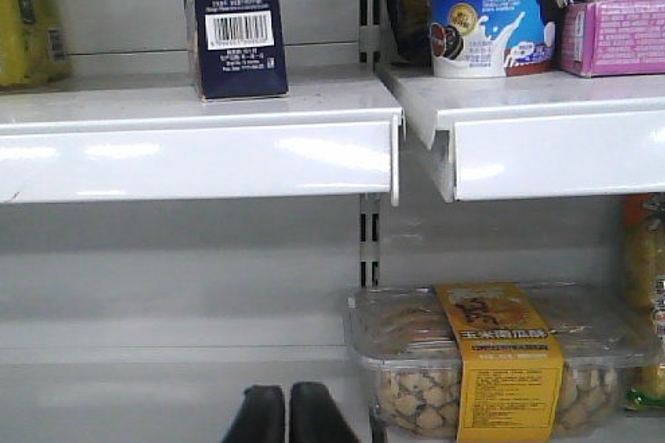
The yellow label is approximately seven centimetres in width.
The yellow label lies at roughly fifty centimetres from the camera.
